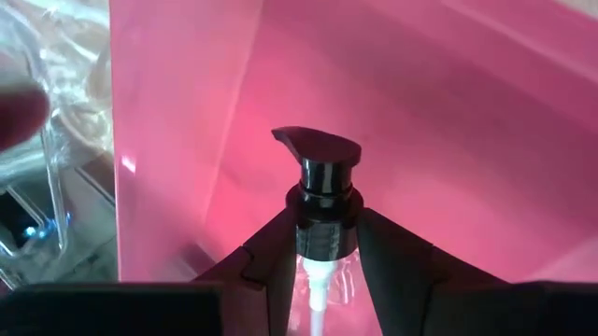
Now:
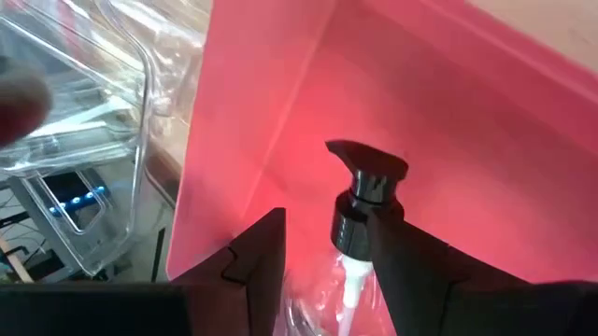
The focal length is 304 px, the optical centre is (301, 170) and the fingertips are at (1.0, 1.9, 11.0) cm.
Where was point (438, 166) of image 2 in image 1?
[401, 151]
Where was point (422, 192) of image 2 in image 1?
[385, 180]
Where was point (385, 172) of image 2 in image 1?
[335, 158]
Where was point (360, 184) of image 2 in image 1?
[309, 174]
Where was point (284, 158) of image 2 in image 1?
[239, 153]
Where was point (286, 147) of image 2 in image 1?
[239, 141]
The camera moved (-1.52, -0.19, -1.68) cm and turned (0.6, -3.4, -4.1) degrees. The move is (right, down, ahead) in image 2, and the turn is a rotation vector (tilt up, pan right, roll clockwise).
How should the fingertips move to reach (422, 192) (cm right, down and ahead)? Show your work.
In image 1: (385, 180)
Lens distortion: small, but the point shifts too little to triangulate reliably
Depth ≈ 15.5 cm
Right of the camera = (x − centre x) × depth / focal length = (422 − 301) × 15.5 / 304 = 6.2 cm
Down from the camera = (y − centre y) × depth / focal length = (192 − 170) × 15.5 / 304 = 1.1 cm
Offset = (right, down, depth) − fingertips = (6.2, 1.1, 15.5) − (1.0, 1.9, 11.0) = (5.2, -0.8, 4.5) cm
Between the fingers? no
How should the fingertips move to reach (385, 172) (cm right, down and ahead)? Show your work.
In image 1: (335, 158)
Lens distortion: small
Without the rotation = (335, 158) rotated by (-0.6, 3.4, 4.1) degrees = (354, 164)
Shift in x = 354 − 385 = -31 px
Pixels from centre = 354 − 301 = 53 px
Depth = (focal length × move right − pixels from centre × move ahead) / shift = (304 × (-1.52) − 53 × (-1.68)) / (-31) = (-462.08 − (-89.04)) / (-31) = -373.04 / (-31) = 12.0 cm
Right of the camera = (x − centre x) × depth / focal length = (385 − 301) × 12.0 / 304 = 3.3 cm
Down from the camera = (y − centre y) × depth / focal length = (172 − 170) × 12.0 / 304 = 0.1 cm
Offset = (right, down, depth) − fingertips = (3.3, 0.1, 12.0) − (1.0, 1.9, 11.0) = (2.3, -1.8, 1.0) cm
Between the fingers? no
